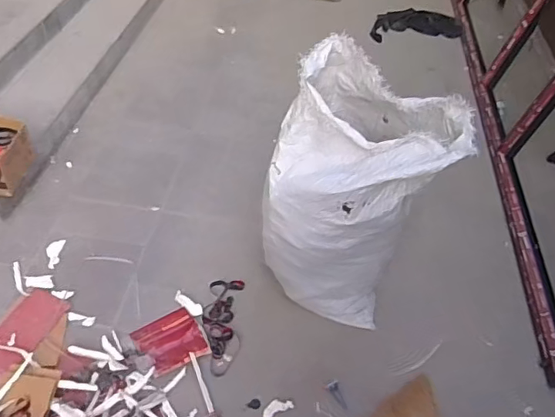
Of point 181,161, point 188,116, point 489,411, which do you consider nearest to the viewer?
point 489,411

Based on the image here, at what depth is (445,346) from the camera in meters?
1.851

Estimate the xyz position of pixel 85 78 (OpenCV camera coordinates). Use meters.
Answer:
(-0.986, -0.666, 2.652)

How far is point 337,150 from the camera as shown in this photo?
1.482 meters

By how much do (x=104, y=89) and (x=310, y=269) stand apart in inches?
61.56

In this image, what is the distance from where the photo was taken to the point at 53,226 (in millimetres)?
2073

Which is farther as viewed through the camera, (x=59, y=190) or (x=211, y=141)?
(x=211, y=141)

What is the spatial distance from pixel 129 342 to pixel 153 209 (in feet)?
1.970

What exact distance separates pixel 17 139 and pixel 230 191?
0.855 meters

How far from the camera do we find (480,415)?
1741mm

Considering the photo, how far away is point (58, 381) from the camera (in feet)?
5.174

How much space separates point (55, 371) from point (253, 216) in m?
0.866

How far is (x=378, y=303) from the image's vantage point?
1914mm

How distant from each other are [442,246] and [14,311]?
5.398 feet

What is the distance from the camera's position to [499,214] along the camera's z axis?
2325 mm

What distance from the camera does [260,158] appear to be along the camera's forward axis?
7.345 ft

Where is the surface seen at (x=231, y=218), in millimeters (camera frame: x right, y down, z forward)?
(-181, 41, 2041)

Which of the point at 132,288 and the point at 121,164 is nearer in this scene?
the point at 132,288

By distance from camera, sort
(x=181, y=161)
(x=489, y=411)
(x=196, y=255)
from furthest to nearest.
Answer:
1. (x=181, y=161)
2. (x=196, y=255)
3. (x=489, y=411)

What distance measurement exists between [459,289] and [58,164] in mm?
1784

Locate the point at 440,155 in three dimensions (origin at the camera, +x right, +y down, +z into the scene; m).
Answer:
(0.414, -0.134, 1.313)

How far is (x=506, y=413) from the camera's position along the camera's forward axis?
1.738 meters

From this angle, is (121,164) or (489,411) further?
(121,164)
